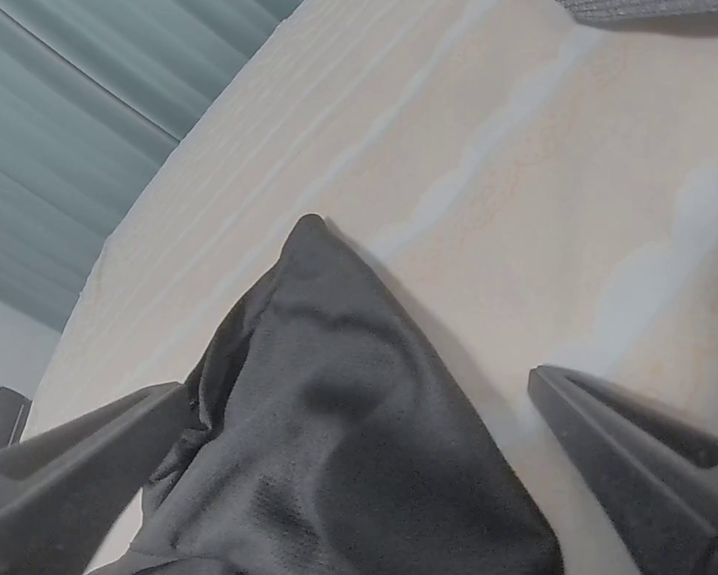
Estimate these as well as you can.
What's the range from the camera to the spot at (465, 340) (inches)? The depth is 4.0 inches.
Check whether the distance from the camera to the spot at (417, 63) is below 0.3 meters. Yes
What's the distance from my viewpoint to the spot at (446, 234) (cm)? Roughly 12.3 centimeters.
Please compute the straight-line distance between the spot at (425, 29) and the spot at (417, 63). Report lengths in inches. About 1.5 inches, straight-line.
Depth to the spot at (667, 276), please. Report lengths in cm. Roughly 7.0 centimeters.
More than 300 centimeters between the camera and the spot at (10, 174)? No
